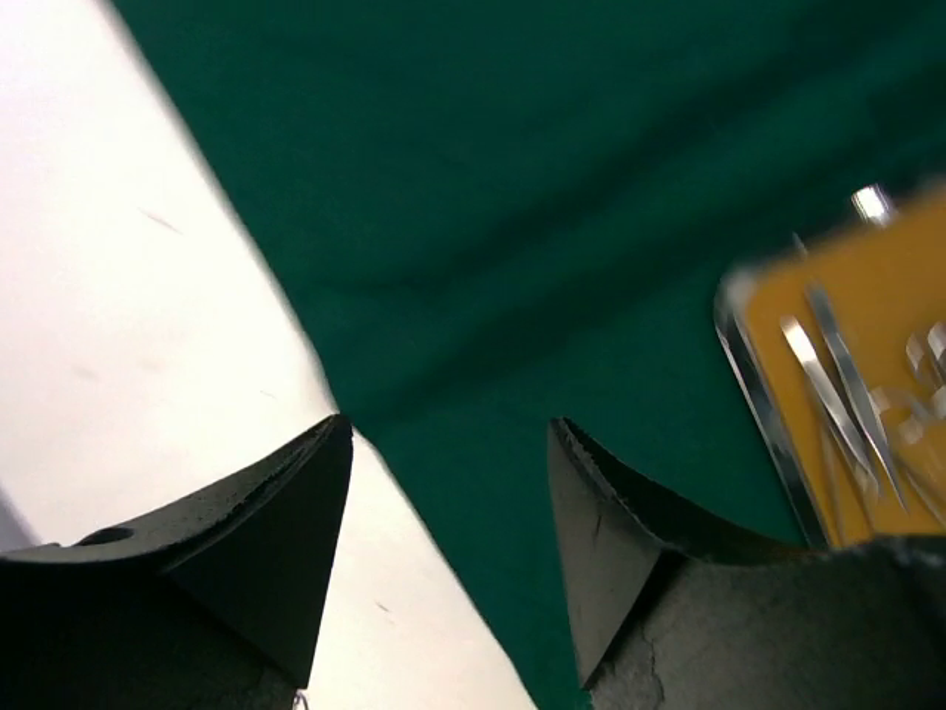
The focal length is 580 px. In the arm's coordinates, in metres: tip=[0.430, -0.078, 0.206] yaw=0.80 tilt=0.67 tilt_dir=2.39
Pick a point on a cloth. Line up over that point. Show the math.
Cloth: pixel (497, 200)
Spot straight below the gripper: (473, 320)
Error right in the picture ≈ 0.013 m
Error up in the picture ≈ 0.067 m
Picture right, in the arm's axes = (cos(yaw), sin(yaw)) = (cos(0.80), sin(0.80)) = (0.697, 0.717)
Picture up, in the arm's axes = (-sin(yaw), cos(yaw)) = (-0.717, 0.697)
Move = error right × picture right + error up × picture up = 0.013 × (0.697, 0.717) + 0.067 × (-0.717, 0.697) = (-0.039, 0.056) m
Goal = tip + move = (0.430, -0.078) + (-0.039, 0.056) = (0.391, -0.022) m
Length of the move = √((-0.039)² + 0.056²) = 0.068 m
Lined up to begin with (within 0.02 m)? 0.068 ≥ 0.02, so no
